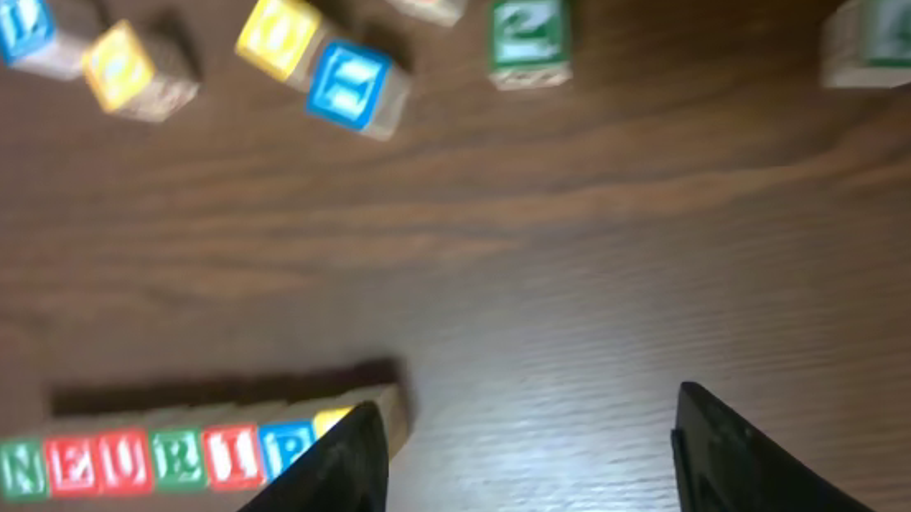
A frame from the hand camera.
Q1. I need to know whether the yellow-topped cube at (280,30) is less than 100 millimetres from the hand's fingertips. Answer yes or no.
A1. no

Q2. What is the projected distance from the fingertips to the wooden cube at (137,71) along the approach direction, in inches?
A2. 7 inches

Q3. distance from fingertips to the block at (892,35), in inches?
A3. 8 inches

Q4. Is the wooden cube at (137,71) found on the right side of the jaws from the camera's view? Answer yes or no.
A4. no

